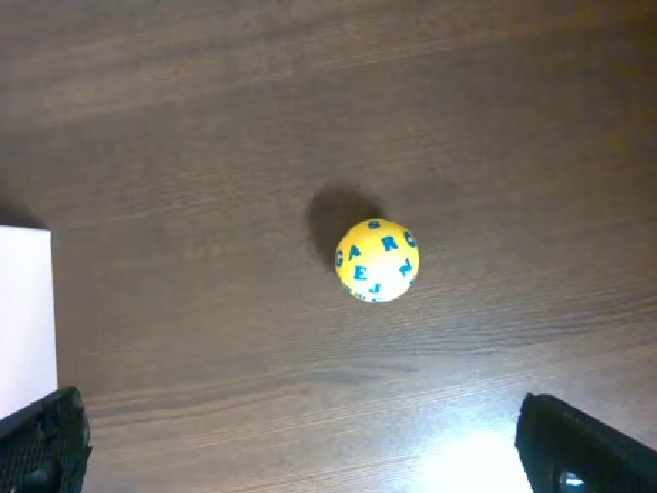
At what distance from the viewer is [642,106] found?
0.433 meters

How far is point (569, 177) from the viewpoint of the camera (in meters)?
0.426

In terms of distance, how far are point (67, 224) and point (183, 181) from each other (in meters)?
0.106

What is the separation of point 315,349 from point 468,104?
0.258 meters

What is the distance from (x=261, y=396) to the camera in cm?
39.7

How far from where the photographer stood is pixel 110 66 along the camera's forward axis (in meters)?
0.397

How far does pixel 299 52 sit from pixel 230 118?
0.285 feet

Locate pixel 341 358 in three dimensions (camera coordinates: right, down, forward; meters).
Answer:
(0.011, 0.097, 0.404)

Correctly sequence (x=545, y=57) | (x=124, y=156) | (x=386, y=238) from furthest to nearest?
(x=545, y=57), (x=124, y=156), (x=386, y=238)

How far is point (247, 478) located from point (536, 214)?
0.345m

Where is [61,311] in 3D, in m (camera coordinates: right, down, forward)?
(-0.229, 0.056, 0.386)

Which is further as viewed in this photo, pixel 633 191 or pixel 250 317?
pixel 633 191

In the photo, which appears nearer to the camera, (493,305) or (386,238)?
(386,238)

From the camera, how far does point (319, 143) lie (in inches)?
16.11

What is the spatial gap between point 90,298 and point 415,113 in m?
0.328

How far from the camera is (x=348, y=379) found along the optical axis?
1.325 ft

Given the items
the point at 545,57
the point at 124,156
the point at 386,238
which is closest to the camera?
the point at 386,238

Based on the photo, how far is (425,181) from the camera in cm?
41.5

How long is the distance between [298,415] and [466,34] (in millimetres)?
372

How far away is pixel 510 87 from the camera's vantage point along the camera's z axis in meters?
0.425

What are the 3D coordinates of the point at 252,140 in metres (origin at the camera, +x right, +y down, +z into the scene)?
(-0.067, -0.093, 0.405)

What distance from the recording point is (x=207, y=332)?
0.396 metres
